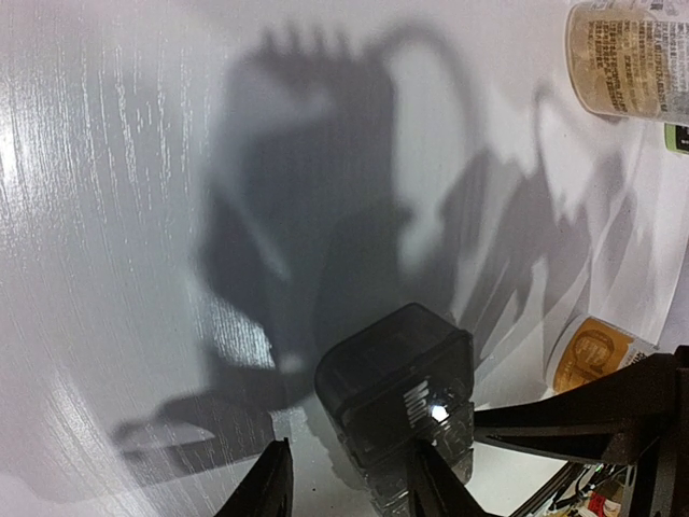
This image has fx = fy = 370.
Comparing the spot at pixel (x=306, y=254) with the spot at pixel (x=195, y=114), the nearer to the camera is the spot at pixel (x=195, y=114).
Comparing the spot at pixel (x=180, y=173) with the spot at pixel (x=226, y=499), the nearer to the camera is the spot at pixel (x=180, y=173).
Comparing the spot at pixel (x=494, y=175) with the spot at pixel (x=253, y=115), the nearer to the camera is the spot at pixel (x=253, y=115).
